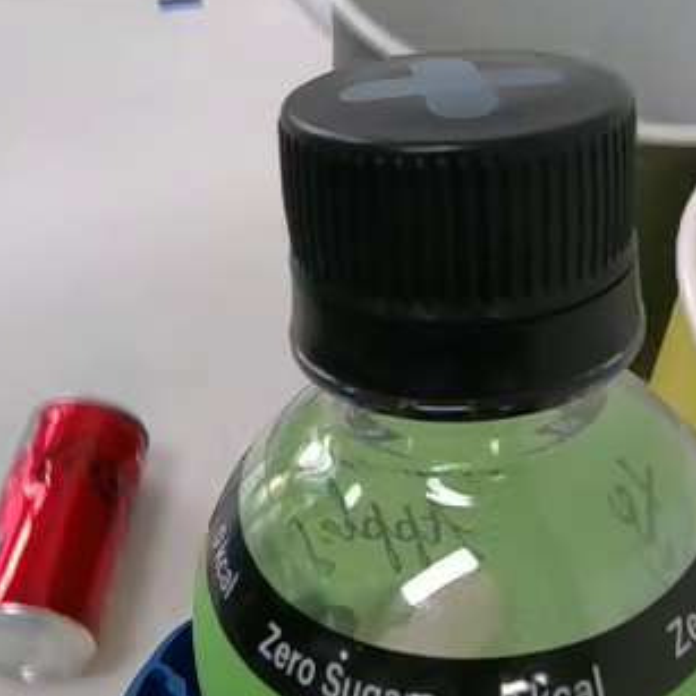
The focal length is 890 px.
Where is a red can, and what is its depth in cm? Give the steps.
Pixel: (41, 579)
Endpoints: (10, 673), (99, 404)
Size in the image = √((99 - 10)² + (673 - 404)²) = 283 px
Physical size ≈ 10.9 cm
Depth = focal length × physical size / size in the image = 890 × 10.9 / 283 = 34.3 cm
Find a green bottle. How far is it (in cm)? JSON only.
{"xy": [474, 649], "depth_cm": 8.5}
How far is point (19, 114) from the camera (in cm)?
59.4
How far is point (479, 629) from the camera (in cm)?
8.5
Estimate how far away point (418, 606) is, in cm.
8.6
